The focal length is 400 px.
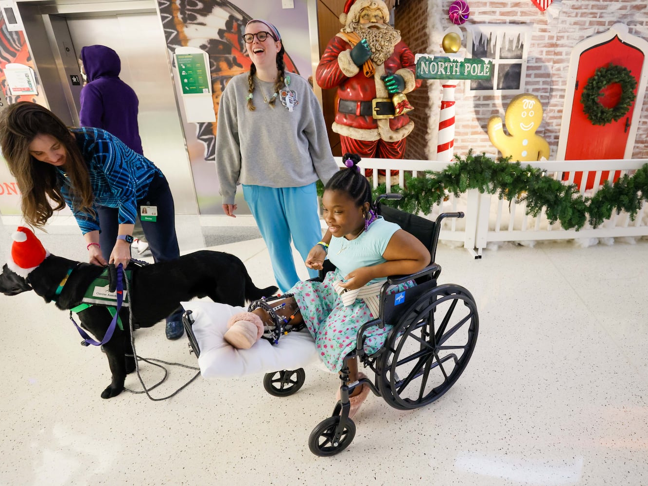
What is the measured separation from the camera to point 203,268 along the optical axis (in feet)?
5.82

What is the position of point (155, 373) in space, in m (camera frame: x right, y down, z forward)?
(-0.83, 0.64, 1.98)

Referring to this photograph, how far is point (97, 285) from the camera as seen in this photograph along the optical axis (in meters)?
1.60

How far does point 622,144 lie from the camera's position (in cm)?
410

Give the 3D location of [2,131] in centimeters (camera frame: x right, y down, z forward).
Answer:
(-108, -37, 136)

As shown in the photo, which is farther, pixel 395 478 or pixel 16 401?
pixel 16 401

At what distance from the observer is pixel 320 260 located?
5.12 ft

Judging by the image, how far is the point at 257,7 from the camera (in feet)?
11.3

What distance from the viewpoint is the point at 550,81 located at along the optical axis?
12.6 ft

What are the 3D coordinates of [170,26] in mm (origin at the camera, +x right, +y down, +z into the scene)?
(-1335, -1888, 3512)

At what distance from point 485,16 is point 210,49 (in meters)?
2.50

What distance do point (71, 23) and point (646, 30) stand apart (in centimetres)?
548

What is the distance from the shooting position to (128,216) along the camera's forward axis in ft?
5.68

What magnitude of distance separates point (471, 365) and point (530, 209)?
1.44 m

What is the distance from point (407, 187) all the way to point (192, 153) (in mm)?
2231

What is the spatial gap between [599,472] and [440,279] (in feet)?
4.45

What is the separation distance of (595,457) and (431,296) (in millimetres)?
857

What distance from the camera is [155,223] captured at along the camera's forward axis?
1.98 meters

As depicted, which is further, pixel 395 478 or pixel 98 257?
pixel 98 257

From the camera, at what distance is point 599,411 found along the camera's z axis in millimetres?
1612

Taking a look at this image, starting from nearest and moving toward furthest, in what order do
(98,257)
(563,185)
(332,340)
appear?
(332,340) → (98,257) → (563,185)

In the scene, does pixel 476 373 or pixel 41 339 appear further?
pixel 41 339

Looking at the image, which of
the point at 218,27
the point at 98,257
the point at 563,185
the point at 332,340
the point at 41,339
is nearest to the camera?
the point at 332,340
